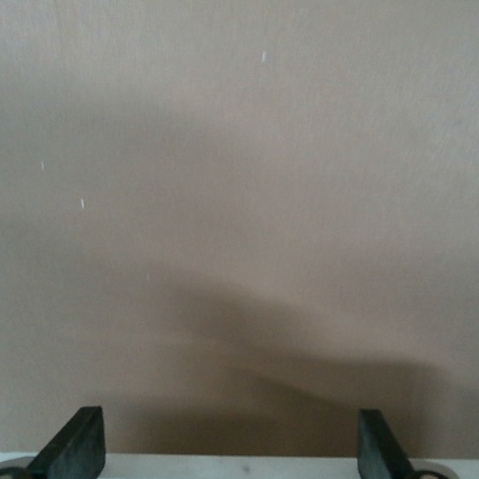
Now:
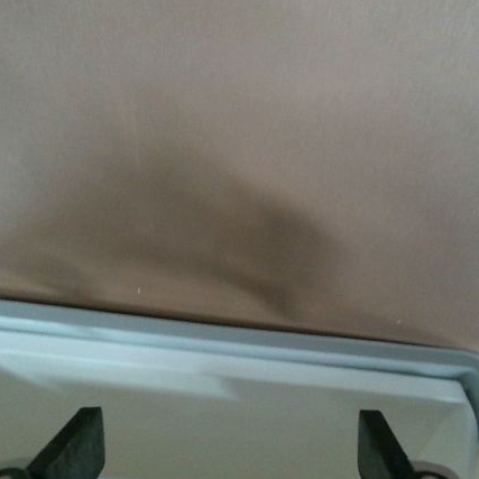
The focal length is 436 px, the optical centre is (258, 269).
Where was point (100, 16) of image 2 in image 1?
[157, 360]
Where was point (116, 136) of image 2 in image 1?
[168, 423]
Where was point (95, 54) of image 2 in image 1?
[155, 379]
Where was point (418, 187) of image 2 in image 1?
hidden
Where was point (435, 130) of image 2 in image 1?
[377, 397]
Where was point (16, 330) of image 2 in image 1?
out of view
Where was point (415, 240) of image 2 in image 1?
hidden
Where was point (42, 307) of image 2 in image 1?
out of view
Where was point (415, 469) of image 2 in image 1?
on the gripper
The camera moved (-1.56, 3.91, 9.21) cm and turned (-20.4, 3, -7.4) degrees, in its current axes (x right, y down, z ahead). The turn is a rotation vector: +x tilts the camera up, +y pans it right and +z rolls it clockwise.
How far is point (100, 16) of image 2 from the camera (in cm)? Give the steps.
In image 1: (157, 360)
Lens distortion: small
Without the rotation = (157, 360) rotated by (20.4, -3, 7.4) degrees = (132, 188)
Disparity in y = 188 - 16 = 172 px
Pixels from centre = 188 - 269 = -81 px
Depth = (focal length * move down - pixels from centre * move ahead) / disparity = (436 * 3.91 - (-81) * 9.21) / 172 = (1704.76 - (-746.01)) / 172 = 2450.77 / 172 = 14.2 cm
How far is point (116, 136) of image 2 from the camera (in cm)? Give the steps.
In image 1: (168, 423)
Lens distortion: small
Without the rotation = (168, 423) rotated by (20.4, -3, 7.4) degrees = (141, 249)
Disparity in y = 249 - 136 = 113 px
Pixels from centre = 249 - 269 = -20 px
Depth = (focal length * move down - pixels from centre * move ahead) / disparity = (436 * 3.91 - (-20) * 9.21) / 113 = (1704.76 - (-184.2)) / 113 = 1888.96 / 113 = 16.7 cm
